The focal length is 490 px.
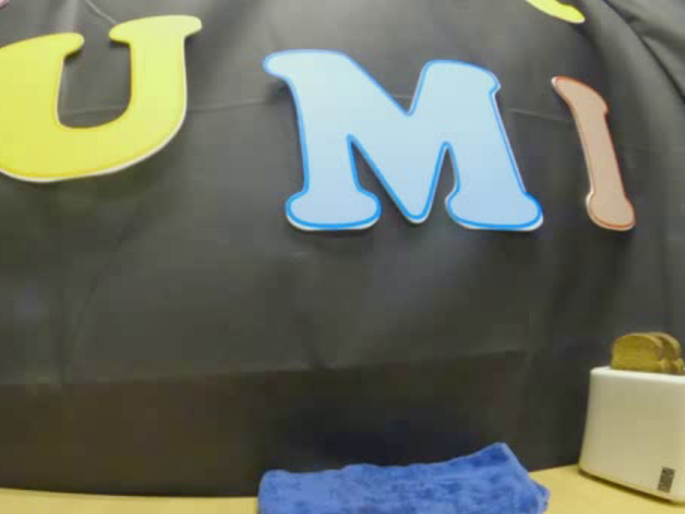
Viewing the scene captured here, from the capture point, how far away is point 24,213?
1.892 feet

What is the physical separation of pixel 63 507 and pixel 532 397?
0.777 m

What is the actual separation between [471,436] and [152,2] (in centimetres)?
100.0

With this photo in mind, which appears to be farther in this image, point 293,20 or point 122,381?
point 293,20

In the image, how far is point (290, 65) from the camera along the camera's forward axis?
0.727 metres

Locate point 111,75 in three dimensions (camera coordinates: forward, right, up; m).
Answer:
(0.658, -0.332, 0.353)

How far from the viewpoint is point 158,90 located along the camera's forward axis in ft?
2.180

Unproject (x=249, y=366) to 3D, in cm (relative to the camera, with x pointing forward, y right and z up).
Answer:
(63.9, -12.8, -17.3)

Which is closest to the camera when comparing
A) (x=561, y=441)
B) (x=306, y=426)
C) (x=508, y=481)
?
(x=508, y=481)

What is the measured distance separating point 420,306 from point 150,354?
1.331ft

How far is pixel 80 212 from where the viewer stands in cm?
60.1

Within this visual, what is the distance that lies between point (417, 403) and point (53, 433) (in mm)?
558

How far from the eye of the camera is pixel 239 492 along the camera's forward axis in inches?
24.13

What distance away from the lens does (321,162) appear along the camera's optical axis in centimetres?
70.9

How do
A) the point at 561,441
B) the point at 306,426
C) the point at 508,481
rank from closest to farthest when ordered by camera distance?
the point at 508,481
the point at 306,426
the point at 561,441

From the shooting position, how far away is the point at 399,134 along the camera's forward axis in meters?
0.750

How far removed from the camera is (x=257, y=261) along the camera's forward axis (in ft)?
2.168

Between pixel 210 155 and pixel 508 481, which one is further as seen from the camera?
pixel 210 155

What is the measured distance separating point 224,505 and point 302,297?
35.9cm

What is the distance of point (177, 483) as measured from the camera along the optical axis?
1.932 ft

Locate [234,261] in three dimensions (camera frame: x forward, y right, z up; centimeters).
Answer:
(65.2, -14.9, -0.7)

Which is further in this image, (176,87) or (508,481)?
(176,87)

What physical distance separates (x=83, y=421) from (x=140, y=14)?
0.792 m
